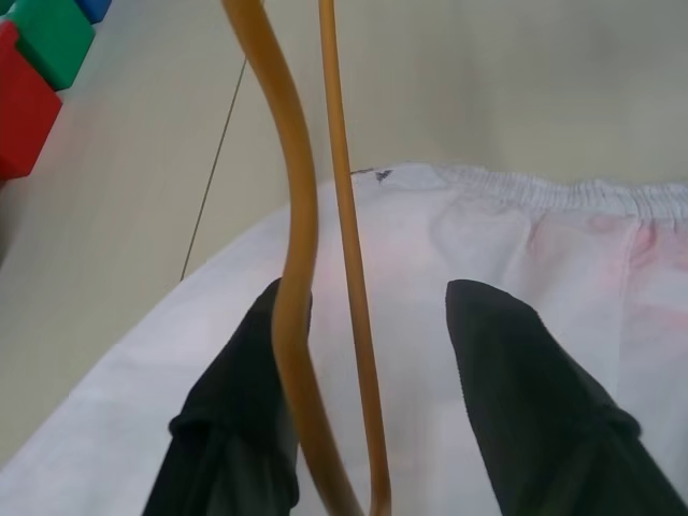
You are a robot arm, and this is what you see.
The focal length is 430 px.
What depth does the camera see the gathered waistband located at (559, 194) at? Tell me briefly.
Looks like 9.5 inches.

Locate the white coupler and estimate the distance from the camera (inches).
This photo doesn't show any white coupler.

